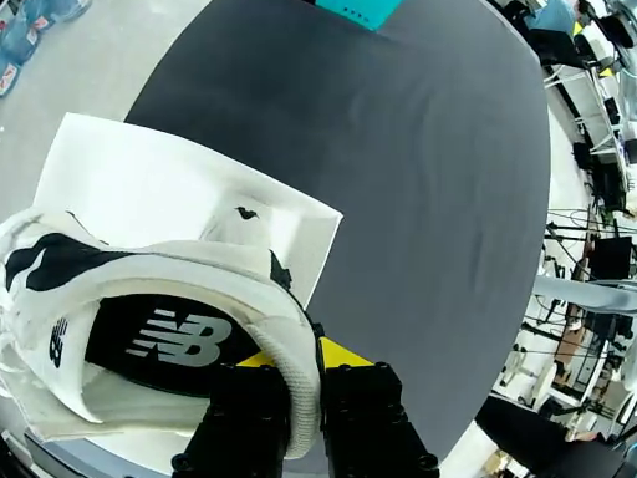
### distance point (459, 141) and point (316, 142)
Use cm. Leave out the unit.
29.9

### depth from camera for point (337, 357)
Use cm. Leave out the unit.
9.5

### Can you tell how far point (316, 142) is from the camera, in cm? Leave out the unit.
36.4

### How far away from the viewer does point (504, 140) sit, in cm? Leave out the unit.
48.9

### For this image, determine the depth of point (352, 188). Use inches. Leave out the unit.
15.0

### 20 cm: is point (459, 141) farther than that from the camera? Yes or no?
Yes

